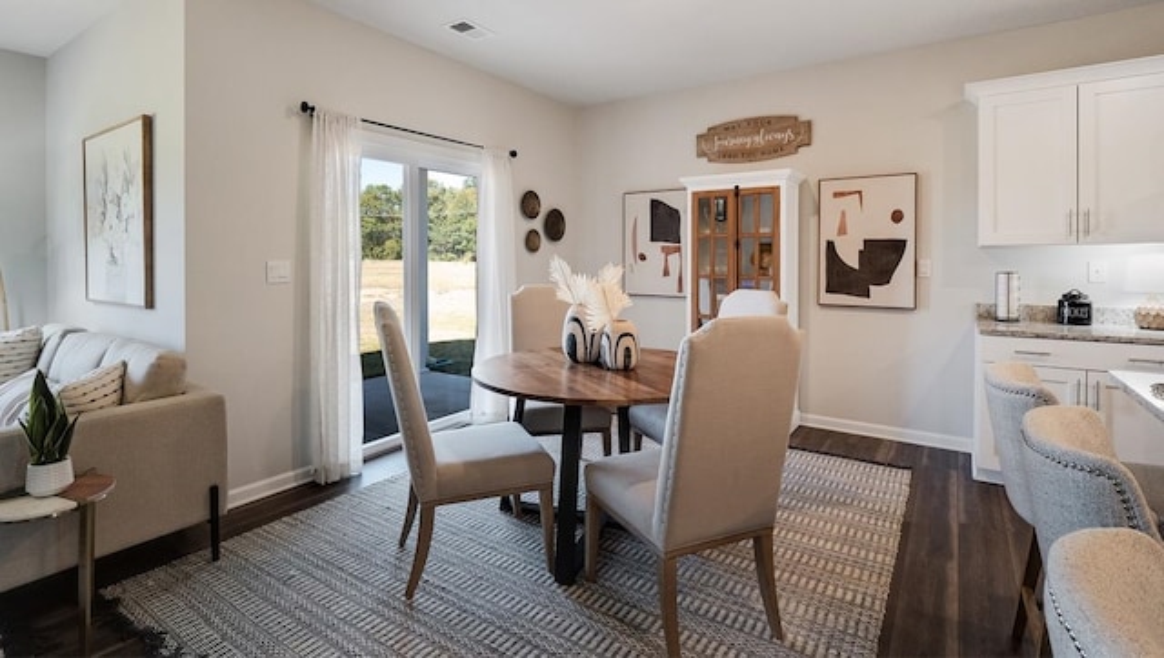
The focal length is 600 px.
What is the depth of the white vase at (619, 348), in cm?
259.2
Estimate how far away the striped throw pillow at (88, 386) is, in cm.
228.3
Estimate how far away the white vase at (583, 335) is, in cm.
273.2
